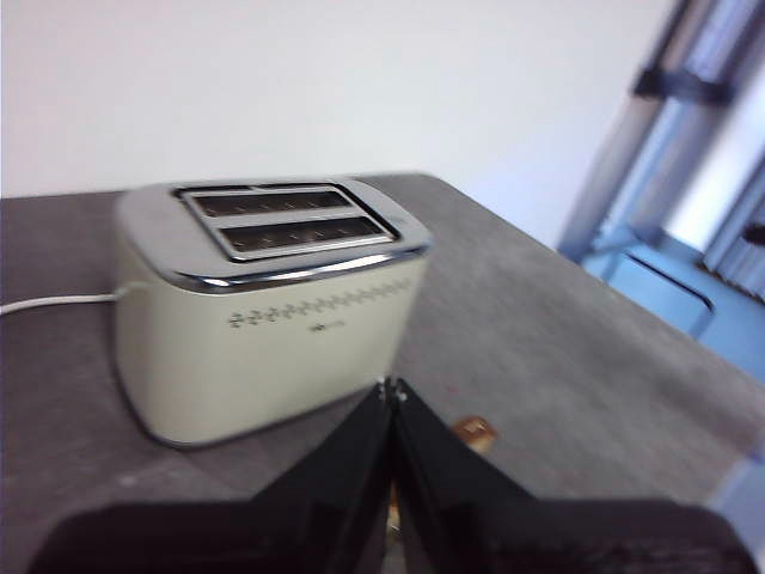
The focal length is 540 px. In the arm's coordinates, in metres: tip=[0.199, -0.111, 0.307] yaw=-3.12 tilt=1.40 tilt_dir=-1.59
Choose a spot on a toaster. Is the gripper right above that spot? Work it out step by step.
Toaster: pixel (263, 335)
Where the gripper would land: below the image
Error right in the image ≈ -0.059 m
Error up in the image ≈ 0.235 m
Image right, in the arm's axes = (cos(yaw), sin(yaw)) = (cos(-3.12), sin(-3.12)) = (-1.000, -0.022)
Image up, in the arm's axes = (-sin(yaw), cos(yaw)) = (0.022, -1.000)
Move = error right * image right + error up * image up = -0.059 * (-1.000, -0.022) + 0.235 * (0.022, -1.000) = (0.064, -0.234) m
Goal = tip + move = (0.199, -0.111) + (0.064, -0.234) = (0.263, -0.345) m
Distance to move = sqrt(0.064^2 + (-0.234)^2) = 0.243 m
Lined up (within 0.02 m)? 0.243 >= 0.02, so no
